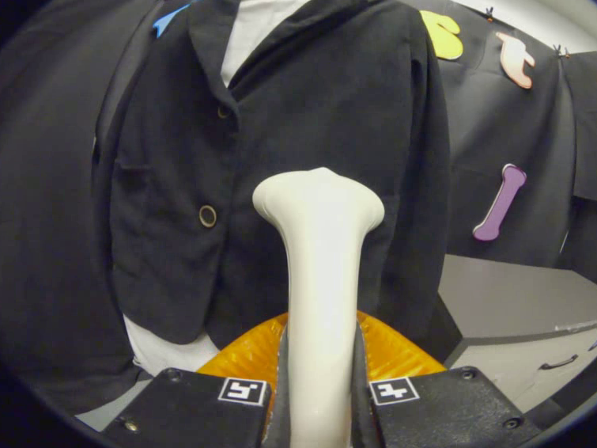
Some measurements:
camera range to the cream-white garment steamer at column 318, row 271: 5 in
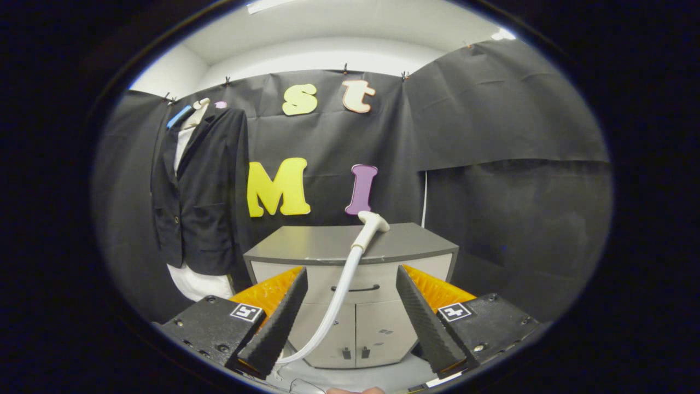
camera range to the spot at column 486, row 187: 21 in
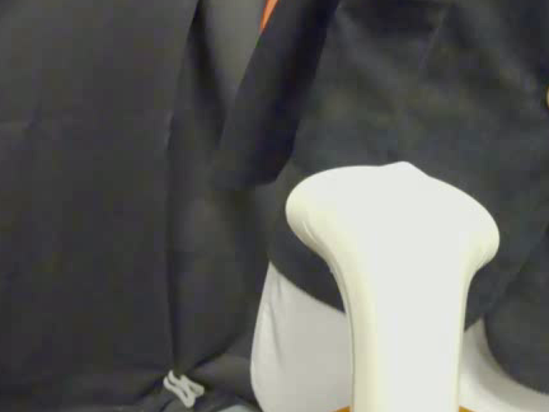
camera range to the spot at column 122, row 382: 43 in
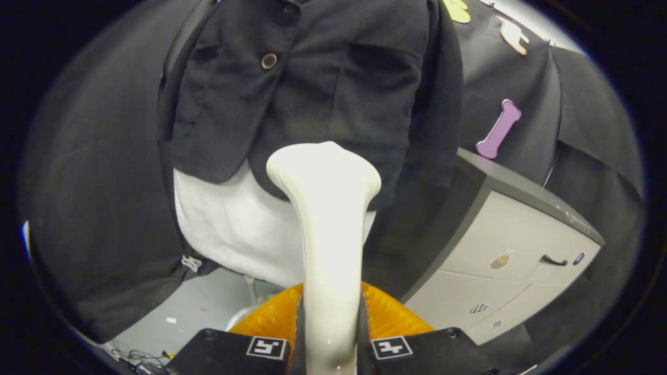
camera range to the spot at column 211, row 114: 9 in
